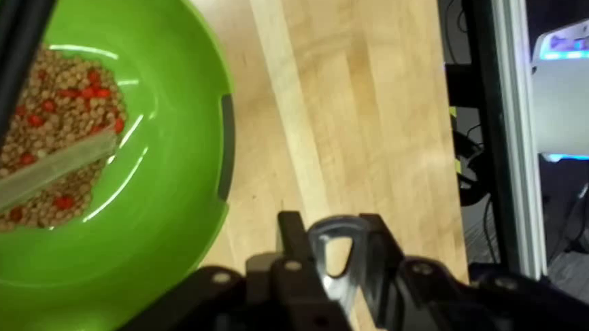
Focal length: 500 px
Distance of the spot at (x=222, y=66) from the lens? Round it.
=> Approximately 10 inches.
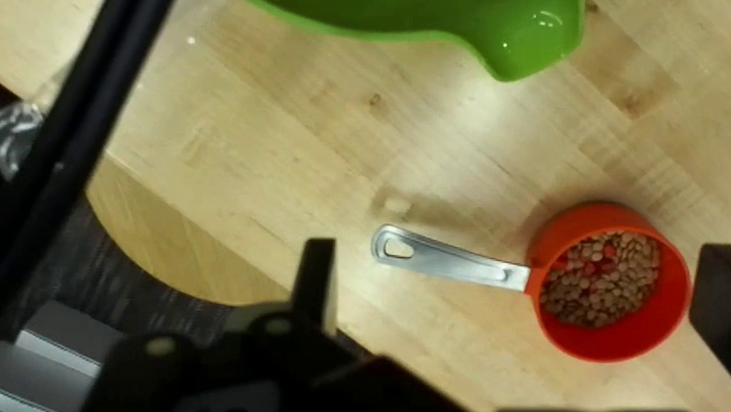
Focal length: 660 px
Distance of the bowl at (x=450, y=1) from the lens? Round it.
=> Approximately 10 inches.
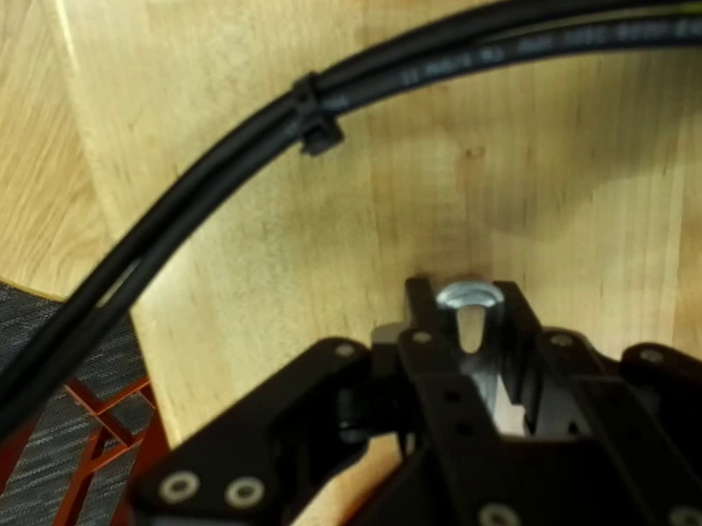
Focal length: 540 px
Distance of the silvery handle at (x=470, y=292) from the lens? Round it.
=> Approximately 7 inches.
